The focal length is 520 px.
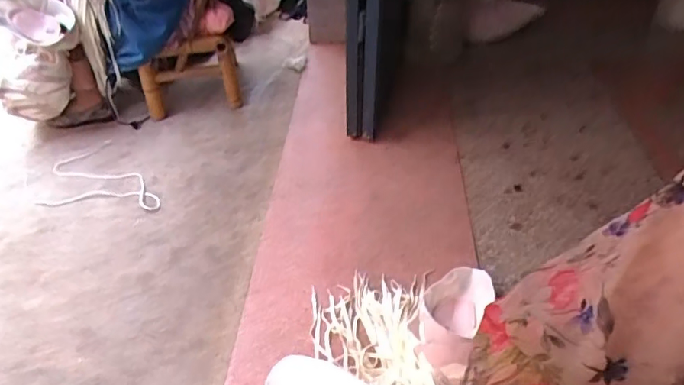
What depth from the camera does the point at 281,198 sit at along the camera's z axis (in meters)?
1.386

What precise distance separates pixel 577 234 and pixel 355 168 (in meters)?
0.600

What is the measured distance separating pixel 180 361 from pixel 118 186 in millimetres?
658

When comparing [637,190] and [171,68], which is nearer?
[637,190]

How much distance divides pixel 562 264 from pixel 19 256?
136.0 centimetres

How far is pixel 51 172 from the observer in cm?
154.5

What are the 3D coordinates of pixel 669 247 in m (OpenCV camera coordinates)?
(0.160, 0.027, 0.252)

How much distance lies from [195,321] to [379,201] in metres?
0.563

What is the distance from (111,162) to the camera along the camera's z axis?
1559mm

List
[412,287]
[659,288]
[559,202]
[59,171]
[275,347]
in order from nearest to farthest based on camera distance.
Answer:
[659,288], [275,347], [412,287], [559,202], [59,171]

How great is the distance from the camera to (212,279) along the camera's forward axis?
1193mm

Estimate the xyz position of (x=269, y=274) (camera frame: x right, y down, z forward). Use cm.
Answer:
(-16.2, 18.3, 114.8)

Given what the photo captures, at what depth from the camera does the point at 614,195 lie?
4.579ft

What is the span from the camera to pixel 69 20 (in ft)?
4.957

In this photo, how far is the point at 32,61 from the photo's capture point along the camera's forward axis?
147.9 centimetres

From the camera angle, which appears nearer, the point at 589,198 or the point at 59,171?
the point at 589,198

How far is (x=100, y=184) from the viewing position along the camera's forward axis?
1496 millimetres

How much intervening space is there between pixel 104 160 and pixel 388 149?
866mm

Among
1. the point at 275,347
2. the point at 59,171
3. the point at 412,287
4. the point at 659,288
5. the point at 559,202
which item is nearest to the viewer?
the point at 659,288

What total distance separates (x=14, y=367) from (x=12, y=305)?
0.174 meters

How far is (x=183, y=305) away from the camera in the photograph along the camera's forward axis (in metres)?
1.143

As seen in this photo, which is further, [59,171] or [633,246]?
[59,171]

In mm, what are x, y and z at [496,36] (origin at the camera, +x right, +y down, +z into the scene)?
(658, -664, 2193)
